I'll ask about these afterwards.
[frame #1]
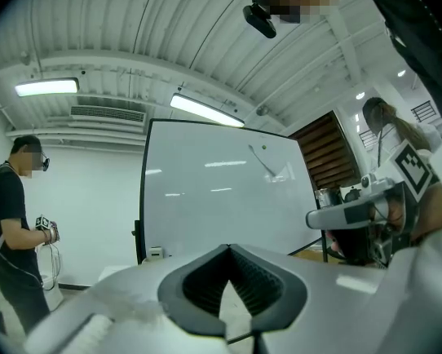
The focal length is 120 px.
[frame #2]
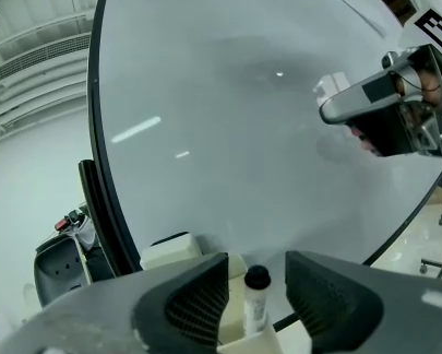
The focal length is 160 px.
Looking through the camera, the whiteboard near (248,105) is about 217mm away.
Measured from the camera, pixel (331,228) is 216mm away.
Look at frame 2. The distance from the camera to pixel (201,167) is 207mm.
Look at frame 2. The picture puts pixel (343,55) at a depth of 243mm.
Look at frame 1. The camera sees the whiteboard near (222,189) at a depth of 650mm.
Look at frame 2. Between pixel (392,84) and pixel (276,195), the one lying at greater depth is pixel (276,195).
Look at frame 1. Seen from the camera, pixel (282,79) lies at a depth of 1477mm.
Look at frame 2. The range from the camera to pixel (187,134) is 207mm.
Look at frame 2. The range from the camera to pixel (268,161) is 214mm.
